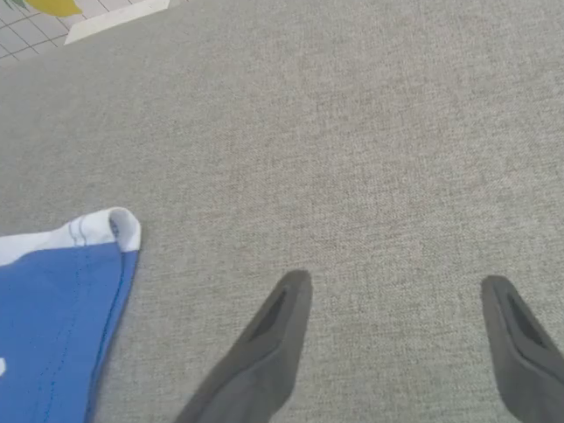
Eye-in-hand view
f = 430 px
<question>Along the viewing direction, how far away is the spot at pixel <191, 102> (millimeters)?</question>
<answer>243</answer>
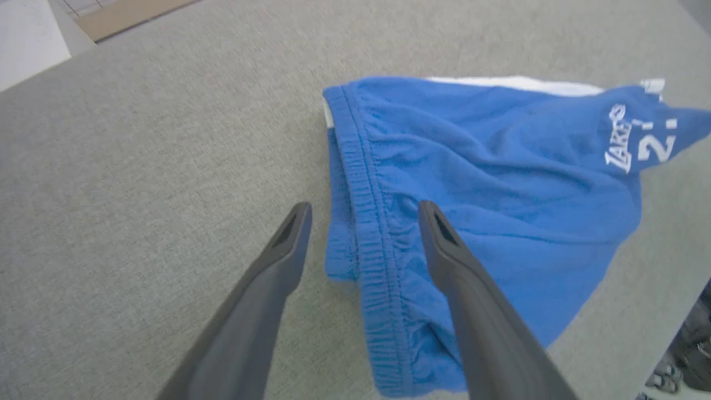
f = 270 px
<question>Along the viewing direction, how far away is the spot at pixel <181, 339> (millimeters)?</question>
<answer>149</answer>
